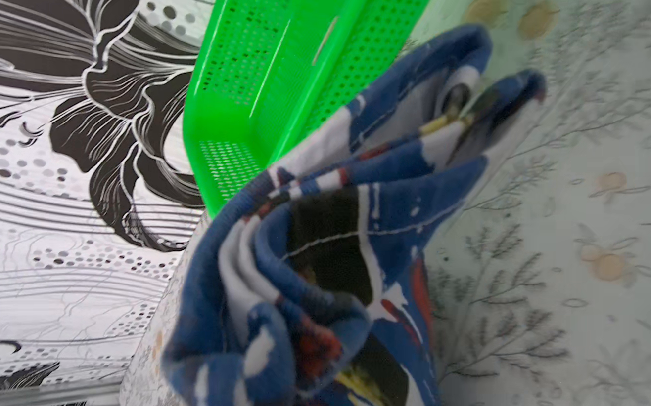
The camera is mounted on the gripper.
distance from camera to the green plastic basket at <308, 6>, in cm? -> 41.3 cm
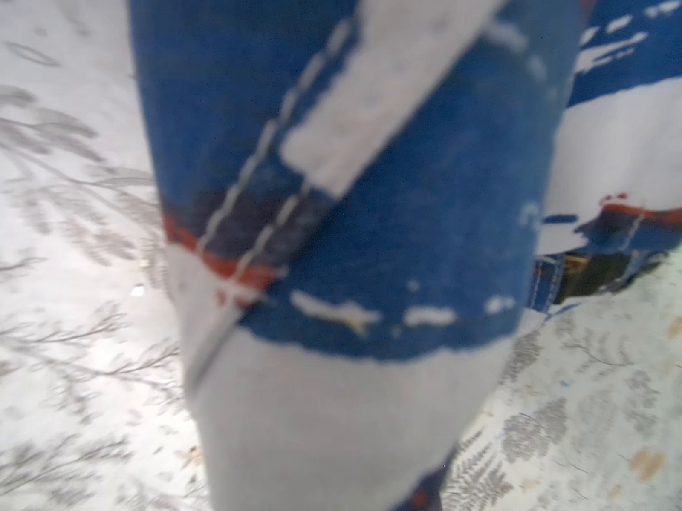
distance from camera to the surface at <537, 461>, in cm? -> 24.1 cm
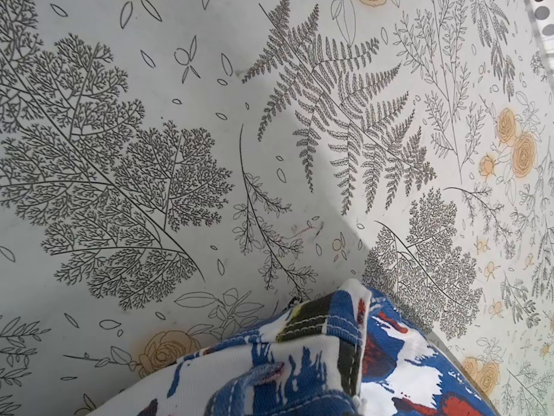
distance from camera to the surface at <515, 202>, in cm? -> 31.5 cm
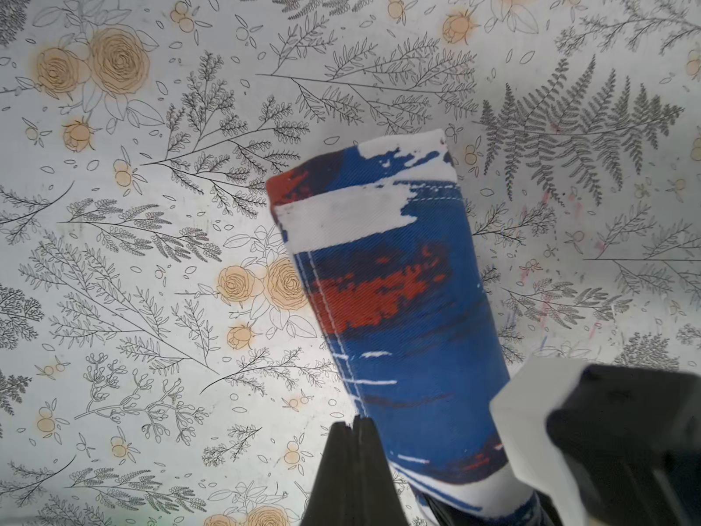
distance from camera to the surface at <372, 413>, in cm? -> 13.5 cm
